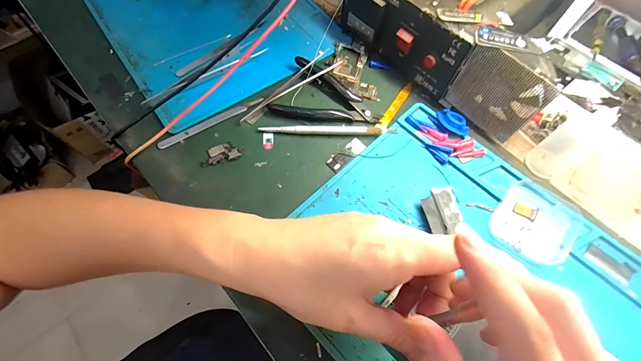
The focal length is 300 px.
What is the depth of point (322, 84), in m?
0.329
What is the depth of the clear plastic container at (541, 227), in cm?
27.8
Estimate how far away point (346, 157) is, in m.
0.310
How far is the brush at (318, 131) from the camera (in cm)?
32.2
